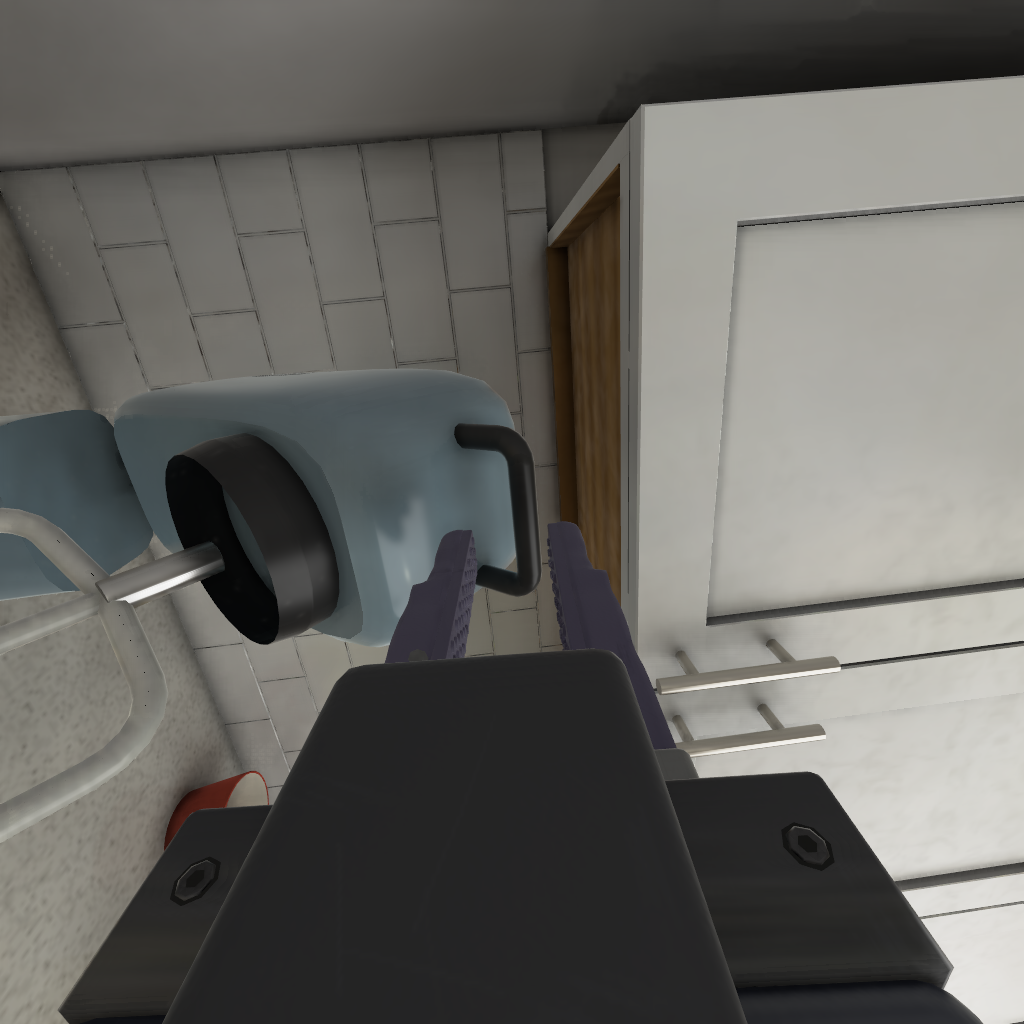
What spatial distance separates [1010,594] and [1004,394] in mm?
171

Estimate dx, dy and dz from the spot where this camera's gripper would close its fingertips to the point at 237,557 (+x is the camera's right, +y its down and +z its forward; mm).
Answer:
(-139, 10, 63)

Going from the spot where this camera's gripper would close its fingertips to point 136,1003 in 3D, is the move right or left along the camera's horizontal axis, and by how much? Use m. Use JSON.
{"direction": "left", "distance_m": 0.034}

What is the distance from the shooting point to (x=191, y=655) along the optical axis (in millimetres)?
700

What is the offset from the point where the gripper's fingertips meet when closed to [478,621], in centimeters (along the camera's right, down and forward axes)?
(-5.3, 16.1, 55.7)

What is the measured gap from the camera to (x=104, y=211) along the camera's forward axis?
499 mm

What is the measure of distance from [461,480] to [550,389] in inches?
17.35

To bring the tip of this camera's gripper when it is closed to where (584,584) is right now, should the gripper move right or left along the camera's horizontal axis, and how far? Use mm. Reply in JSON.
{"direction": "right", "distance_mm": 19}

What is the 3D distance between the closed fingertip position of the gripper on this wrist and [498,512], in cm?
5.5

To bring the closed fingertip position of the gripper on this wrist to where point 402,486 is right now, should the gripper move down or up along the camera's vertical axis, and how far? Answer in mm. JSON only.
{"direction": "up", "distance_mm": 23}

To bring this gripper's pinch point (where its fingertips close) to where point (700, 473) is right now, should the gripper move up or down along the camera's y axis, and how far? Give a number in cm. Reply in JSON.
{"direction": "up", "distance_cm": 3.9}

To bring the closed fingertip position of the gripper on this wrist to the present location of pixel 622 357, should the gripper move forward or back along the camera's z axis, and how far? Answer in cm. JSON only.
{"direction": "forward", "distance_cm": 14.8}

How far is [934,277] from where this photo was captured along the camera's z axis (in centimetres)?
28.9

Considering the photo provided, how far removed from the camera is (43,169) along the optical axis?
48.2 cm

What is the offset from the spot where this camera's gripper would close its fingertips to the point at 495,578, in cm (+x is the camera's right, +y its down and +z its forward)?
(-0.7, 1.8, 4.1)

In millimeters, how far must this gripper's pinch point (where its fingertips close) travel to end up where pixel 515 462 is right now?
34

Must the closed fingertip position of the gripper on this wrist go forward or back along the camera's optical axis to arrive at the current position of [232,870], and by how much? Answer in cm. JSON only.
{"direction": "back", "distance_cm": 11.6}

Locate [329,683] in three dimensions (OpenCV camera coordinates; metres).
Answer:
(-0.299, 0.281, 0.745)

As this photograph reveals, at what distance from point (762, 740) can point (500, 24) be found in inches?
22.65

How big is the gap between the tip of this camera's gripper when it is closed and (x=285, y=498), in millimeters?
85
